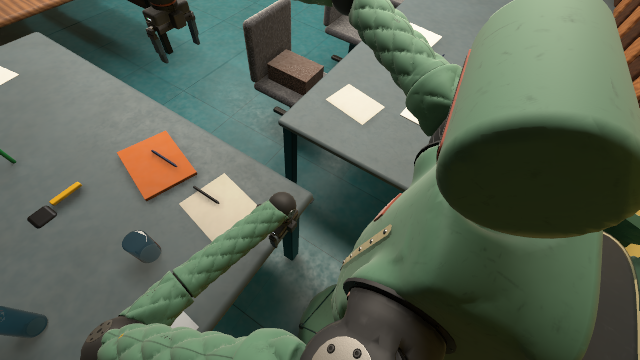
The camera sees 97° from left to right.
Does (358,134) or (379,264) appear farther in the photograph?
(358,134)

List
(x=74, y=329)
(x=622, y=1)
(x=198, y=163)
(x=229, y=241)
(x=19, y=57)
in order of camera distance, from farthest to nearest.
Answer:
(x=622, y=1) → (x=19, y=57) → (x=198, y=163) → (x=74, y=329) → (x=229, y=241)

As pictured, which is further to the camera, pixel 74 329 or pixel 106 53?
pixel 106 53

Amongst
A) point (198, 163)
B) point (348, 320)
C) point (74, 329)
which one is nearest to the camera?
point (348, 320)

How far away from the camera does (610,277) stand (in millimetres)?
382

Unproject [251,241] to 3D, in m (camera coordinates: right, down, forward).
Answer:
(-0.188, 0.168, 0.778)

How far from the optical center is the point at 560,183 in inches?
6.72

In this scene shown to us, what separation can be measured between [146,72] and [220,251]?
2633 mm

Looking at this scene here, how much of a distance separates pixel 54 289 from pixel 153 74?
7.432ft

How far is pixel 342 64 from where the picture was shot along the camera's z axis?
5.709ft

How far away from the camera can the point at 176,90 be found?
254.2 cm

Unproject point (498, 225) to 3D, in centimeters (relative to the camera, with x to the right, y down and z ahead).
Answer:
(13.9, 3.5, 22.1)

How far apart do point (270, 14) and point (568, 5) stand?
1823 millimetres

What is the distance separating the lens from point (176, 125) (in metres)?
1.37

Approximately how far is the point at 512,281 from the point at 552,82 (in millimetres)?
185

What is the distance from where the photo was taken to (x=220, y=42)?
9.822ft

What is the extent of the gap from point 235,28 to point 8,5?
180.8 centimetres

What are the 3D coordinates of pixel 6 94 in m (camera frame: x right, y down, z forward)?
(-1.546, -0.422, 1.400)

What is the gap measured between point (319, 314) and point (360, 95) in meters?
1.18

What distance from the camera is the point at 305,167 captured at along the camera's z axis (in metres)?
2.18

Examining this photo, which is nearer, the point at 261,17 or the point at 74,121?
the point at 74,121

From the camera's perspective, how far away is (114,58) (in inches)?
107.20

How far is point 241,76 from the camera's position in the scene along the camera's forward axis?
2.71 meters
